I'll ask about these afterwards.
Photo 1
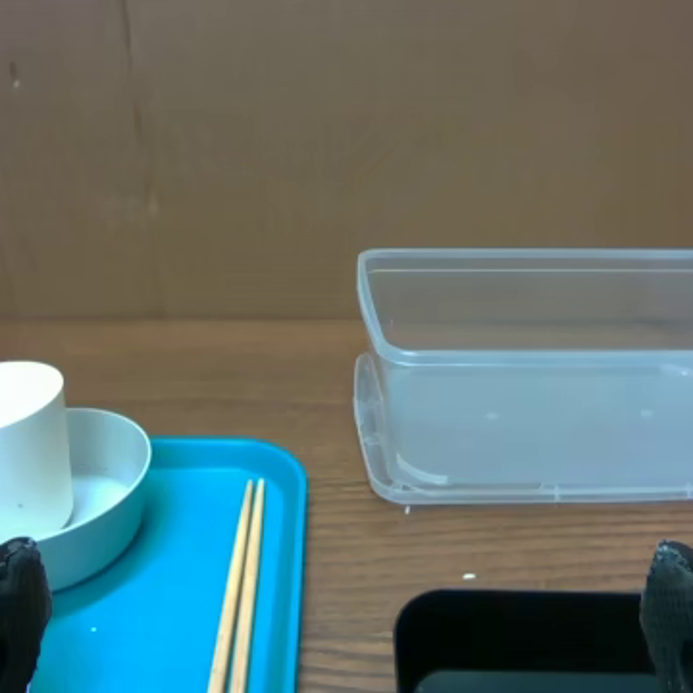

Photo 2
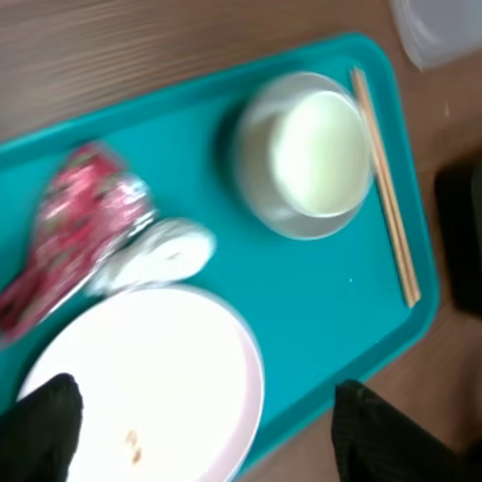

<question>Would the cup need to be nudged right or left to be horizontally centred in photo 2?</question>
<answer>Left</answer>
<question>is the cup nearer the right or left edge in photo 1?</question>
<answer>Left</answer>
